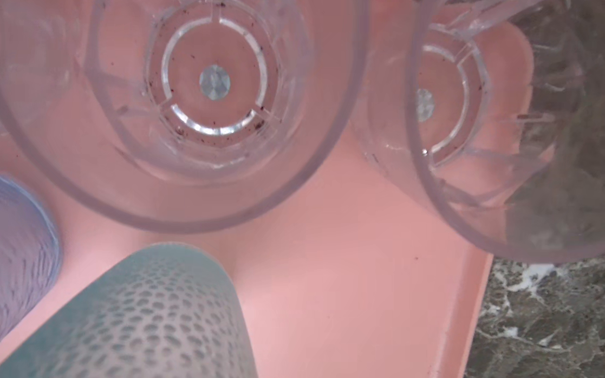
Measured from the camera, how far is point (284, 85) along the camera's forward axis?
0.556ft

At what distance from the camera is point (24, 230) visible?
0.14 metres

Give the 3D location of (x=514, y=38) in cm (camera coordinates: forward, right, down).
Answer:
(17.5, 9.0, -6.0)

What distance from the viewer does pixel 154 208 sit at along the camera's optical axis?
87 mm

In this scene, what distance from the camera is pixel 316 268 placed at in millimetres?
186

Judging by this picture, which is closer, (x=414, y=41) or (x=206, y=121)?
(x=414, y=41)

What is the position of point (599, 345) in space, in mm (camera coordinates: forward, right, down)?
(221, 173, 87)

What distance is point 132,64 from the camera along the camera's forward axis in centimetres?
15.9

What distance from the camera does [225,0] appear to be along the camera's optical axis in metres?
0.16

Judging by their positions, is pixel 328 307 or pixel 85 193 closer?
pixel 85 193

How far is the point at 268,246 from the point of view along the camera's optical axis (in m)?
0.18

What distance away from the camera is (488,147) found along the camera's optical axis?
187mm

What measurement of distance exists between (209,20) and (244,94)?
0.03m

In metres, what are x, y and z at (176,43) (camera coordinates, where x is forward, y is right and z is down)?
(0.160, -0.055, -0.058)

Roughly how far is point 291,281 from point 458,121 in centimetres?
10.8

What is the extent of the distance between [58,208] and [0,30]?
0.11 metres

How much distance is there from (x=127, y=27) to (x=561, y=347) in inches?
10.92

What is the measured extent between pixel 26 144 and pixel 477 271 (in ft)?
0.63

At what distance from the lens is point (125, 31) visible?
15.6 cm

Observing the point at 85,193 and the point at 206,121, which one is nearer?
the point at 85,193

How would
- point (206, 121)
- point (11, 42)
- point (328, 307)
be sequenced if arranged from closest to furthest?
1. point (11, 42)
2. point (206, 121)
3. point (328, 307)

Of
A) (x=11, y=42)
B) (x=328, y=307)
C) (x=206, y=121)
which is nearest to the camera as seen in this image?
(x=11, y=42)

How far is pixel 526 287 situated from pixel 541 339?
0.03 meters
